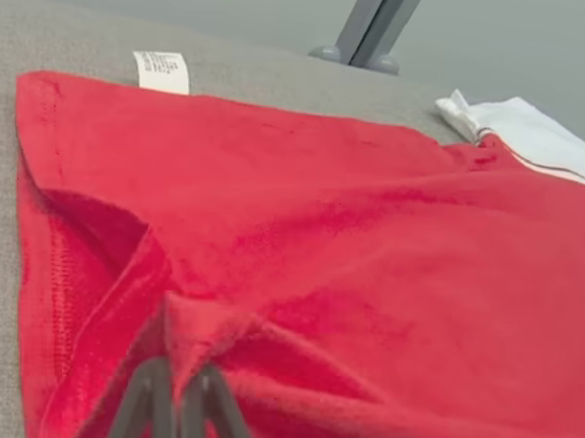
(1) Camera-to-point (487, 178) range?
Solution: 37.5 centimetres
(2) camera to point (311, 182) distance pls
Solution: 31.7 centimetres
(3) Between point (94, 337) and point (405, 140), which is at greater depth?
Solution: point (405, 140)
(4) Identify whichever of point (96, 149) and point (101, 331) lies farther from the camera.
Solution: point (96, 149)
